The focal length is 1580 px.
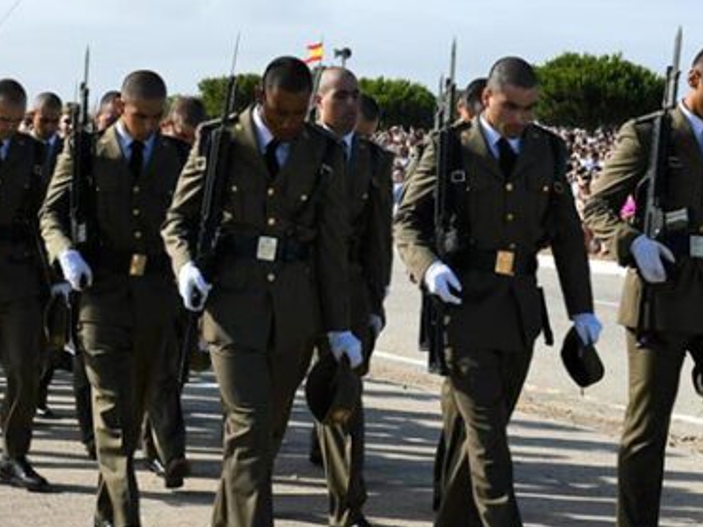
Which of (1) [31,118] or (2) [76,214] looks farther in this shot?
(1) [31,118]

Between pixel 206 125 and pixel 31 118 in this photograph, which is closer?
pixel 206 125

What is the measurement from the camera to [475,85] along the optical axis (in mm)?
9761

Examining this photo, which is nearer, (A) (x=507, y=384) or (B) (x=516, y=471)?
(A) (x=507, y=384)

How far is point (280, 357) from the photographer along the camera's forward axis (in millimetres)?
6516

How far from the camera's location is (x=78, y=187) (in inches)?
303

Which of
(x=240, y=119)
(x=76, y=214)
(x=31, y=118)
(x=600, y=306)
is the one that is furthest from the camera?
(x=600, y=306)

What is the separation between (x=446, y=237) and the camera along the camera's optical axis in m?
6.70

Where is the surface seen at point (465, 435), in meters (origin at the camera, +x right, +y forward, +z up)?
(0.48, 6.66, -0.72)

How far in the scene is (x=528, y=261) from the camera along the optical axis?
6.81 metres

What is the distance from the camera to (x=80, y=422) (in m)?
9.58

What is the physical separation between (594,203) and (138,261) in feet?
7.15

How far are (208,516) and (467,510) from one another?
1.77m

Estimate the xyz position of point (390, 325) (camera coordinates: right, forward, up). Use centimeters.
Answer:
(43, 1778, -70)

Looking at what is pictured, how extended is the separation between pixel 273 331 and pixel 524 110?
1.45m

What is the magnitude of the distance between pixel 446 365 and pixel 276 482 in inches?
104

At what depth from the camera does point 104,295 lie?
7.51m

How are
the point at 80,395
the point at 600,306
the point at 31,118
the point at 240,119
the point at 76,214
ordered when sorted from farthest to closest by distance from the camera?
the point at 600,306, the point at 31,118, the point at 80,395, the point at 76,214, the point at 240,119

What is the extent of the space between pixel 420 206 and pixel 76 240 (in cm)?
184

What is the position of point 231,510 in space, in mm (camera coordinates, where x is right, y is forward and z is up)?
(-467, 6190, -961)

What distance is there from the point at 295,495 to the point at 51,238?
2.06 m

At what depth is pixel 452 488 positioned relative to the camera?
6738 millimetres

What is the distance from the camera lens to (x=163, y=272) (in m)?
7.65
